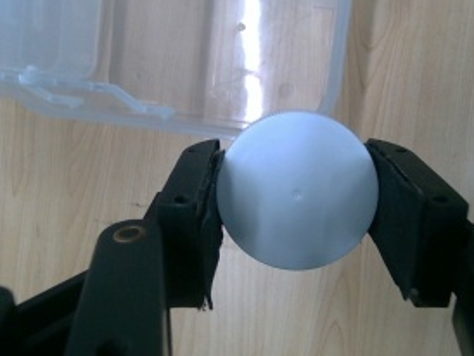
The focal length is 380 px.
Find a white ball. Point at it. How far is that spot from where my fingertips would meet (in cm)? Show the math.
Where the fingertips would meet: at (286, 173), depth ≈ 11.4 cm
White ball: at (296, 189), depth ≈ 9.0 cm
Ahead = object depth - fingertip depth = 9.0 - 11.4 = -2.4 cm
Right of the fingertips ≈ 0.1 cm
Down from the fingertips ≈ 0.2 cm
Total distance = √(ahead² + right² + down²) = √((-2.4)² + 0.1² + 0.2²) = 2.4 cm
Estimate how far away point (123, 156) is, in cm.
31.2
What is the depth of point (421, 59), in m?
0.269
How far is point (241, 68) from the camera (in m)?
0.291
